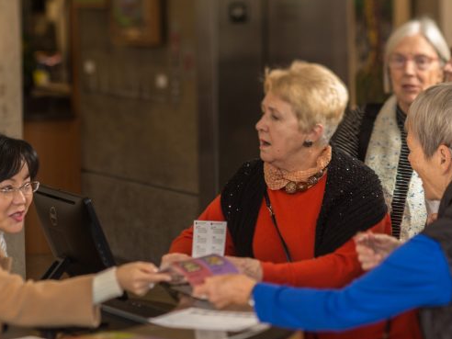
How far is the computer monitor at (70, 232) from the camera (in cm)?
461.7
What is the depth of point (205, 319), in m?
3.912
